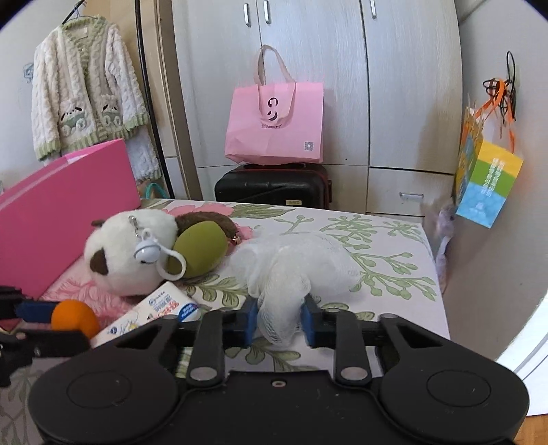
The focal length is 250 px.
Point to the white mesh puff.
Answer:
[291, 270]

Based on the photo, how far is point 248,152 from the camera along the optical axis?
2.543 ft

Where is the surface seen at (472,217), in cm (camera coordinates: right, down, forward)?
(44.7, -5.5, 45.9)

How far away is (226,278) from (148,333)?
0.128 m

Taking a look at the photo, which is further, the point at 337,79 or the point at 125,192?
the point at 337,79

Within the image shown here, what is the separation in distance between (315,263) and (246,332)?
59mm

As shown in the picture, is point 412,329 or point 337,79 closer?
point 412,329

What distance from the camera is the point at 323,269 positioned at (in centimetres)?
13.7

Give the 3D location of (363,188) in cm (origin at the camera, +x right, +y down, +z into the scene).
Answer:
(32.1, -19.8, 90.6)

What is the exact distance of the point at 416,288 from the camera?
17.7cm

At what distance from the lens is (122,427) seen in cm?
3.2

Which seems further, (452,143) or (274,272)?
(452,143)

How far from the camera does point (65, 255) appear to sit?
0.228m

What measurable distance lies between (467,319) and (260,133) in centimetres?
85.7

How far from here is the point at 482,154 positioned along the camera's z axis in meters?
0.359

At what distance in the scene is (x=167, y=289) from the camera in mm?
165

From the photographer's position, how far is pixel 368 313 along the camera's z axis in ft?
0.534

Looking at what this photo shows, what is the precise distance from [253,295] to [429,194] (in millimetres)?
951
